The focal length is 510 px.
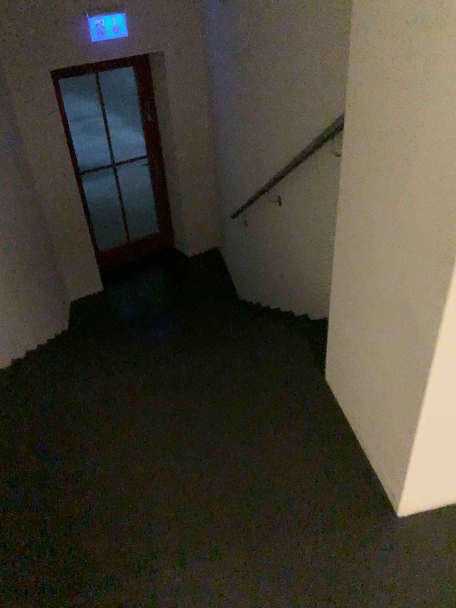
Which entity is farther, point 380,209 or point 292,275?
point 292,275

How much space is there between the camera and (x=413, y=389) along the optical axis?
1.21 m

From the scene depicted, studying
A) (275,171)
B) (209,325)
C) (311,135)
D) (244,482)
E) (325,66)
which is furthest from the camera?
(209,325)

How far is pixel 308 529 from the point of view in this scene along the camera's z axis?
1.42 m

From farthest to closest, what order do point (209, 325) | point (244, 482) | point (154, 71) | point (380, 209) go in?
point (154, 71)
point (209, 325)
point (244, 482)
point (380, 209)

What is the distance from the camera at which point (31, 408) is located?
73.4 inches

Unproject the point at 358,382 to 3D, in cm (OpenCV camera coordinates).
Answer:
(40, 26, 155)

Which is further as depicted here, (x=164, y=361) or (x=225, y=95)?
(x=225, y=95)

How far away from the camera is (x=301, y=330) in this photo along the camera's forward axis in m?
2.48

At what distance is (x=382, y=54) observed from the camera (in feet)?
3.58

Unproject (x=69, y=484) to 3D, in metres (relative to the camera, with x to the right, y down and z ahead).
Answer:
(-0.49, 0.58, 1.58)

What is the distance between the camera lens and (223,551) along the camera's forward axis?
1.38 m

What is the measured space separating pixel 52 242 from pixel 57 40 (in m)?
1.66

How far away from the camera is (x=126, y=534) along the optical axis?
1433 mm

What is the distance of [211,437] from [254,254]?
2229 mm

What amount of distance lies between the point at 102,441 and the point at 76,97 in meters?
3.67

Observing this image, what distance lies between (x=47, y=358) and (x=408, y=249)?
1.98 metres

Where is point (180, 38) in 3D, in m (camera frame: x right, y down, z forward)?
(-0.41, -2.30, 4.49)

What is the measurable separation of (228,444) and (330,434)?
340 millimetres

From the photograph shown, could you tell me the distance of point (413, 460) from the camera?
133 centimetres

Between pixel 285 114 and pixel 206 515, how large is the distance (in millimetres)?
1931

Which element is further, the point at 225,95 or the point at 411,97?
the point at 225,95

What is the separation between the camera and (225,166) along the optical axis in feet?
13.9
